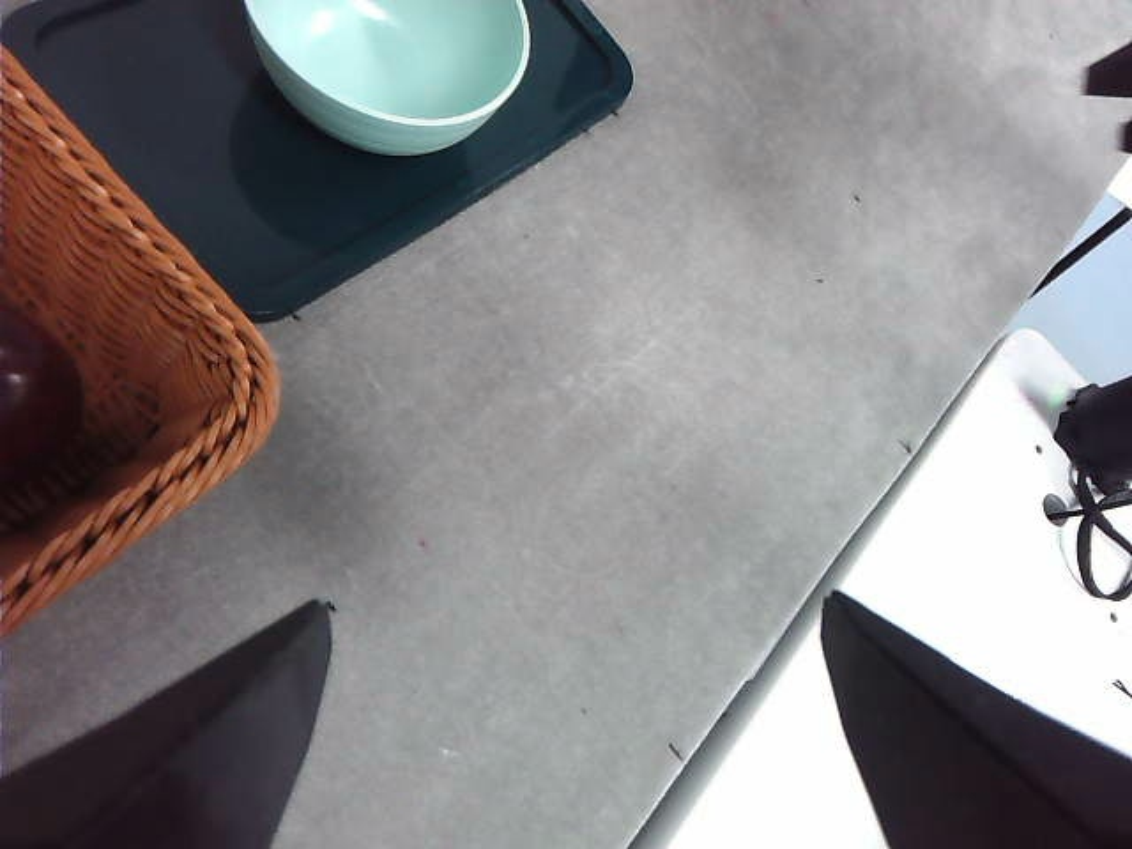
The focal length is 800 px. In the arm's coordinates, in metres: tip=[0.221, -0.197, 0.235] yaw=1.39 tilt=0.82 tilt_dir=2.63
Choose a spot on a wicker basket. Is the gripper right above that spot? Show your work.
Wicker basket: at (174, 367)
Spot straight below the gripper: (399, 710)
Gap right in the image ~ -0.093 m
Gap up in the image ~ 0.110 m
Image right, in the arm's axes = (cos(yaw), sin(yaw)) = (cos(1.39), sin(1.39)) = (0.180, 0.984)
Image up, in the arm's axes = (-sin(yaw), cos(yaw)) = (-0.984, 0.180)
Move = gap right * image right + gap up * image up = -0.093 * (0.180, 0.984) + 0.110 * (-0.984, 0.180) = (-0.125, -0.072) m
Goal = tip + move = (0.221, -0.197) + (-0.125, -0.072) = (0.096, -0.269) m
Distance to move = sqrt((-0.125)**2 + (-0.072)**2) = 0.144 m
Lined up (within 0.02 m)? 0.144 >= 0.02, so no
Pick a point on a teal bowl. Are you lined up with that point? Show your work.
Teal bowl: at (398, 78)
Spot straight below the gripper: (399, 710)
Gap right in the image ~ -0.028 m
Gap up in the image ~ 0.290 m
Image right, in the arm's axes = (cos(yaw), sin(yaw)) = (cos(1.39), sin(1.39)) = (0.180, 0.984)
Image up, in the arm's axes = (-sin(yaw), cos(yaw)) = (-0.984, 0.180)
Move = gap right * image right + gap up * image up = -0.028 * (0.180, 0.984) + 0.290 * (-0.984, 0.180) = (-0.290, 0.025) m
Goal = tip + move = (0.221, -0.197) + (-0.290, 0.025) = (-0.069, -0.172) m
Distance to move = sqrt((-0.290)**2 + 0.025**2) = 0.291 m
Lined up (within 0.02 m)? 0.291 >= 0.02, so no
